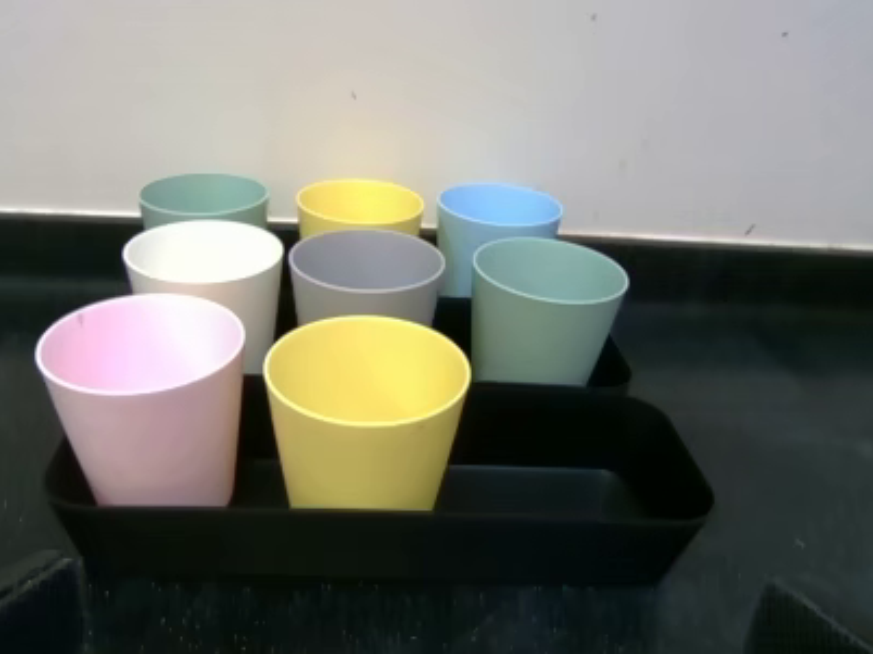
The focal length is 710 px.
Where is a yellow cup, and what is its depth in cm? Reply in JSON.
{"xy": [365, 376], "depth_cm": 29.2}
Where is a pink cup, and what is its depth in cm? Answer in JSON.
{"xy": [140, 357], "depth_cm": 28.3}
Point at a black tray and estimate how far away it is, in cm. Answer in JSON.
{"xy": [515, 533], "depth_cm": 26.0}
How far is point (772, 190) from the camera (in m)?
0.471
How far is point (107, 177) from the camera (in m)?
0.461
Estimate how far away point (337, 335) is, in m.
0.283
